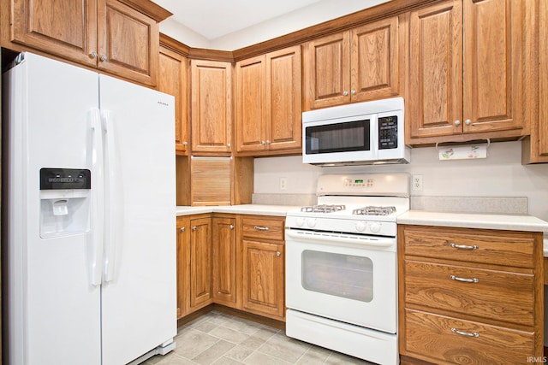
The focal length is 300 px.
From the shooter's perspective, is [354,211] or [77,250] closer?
[77,250]

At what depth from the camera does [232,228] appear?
99.6 inches

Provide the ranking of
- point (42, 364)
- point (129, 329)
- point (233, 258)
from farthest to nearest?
point (233, 258) → point (129, 329) → point (42, 364)

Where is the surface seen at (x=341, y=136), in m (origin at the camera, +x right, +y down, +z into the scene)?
(0.52, -0.35, 2.28)

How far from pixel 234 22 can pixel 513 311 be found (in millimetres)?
3231

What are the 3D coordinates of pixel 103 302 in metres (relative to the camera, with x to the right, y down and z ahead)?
(-0.93, 0.65, 1.62)

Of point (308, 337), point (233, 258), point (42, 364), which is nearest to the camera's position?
point (42, 364)

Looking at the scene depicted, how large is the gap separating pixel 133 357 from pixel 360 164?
82.3 inches

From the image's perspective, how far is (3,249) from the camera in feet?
4.72

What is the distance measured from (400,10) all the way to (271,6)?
1.22 m

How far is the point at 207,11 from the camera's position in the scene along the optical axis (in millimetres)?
2838

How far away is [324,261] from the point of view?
6.74 feet

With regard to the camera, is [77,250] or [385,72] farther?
[385,72]

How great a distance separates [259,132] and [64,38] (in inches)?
60.8

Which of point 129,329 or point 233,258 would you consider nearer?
point 129,329

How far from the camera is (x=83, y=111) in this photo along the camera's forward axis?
61.1 inches

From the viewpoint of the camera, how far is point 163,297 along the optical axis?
1.96 m

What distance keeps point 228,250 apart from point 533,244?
2018mm

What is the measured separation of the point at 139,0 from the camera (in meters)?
1.99

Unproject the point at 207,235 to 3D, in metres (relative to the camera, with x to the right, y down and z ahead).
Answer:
(-0.58, 0.46, 2.59)

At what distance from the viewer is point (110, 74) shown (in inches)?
73.7

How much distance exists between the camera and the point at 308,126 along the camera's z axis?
2.42 metres

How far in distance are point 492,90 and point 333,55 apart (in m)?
1.12
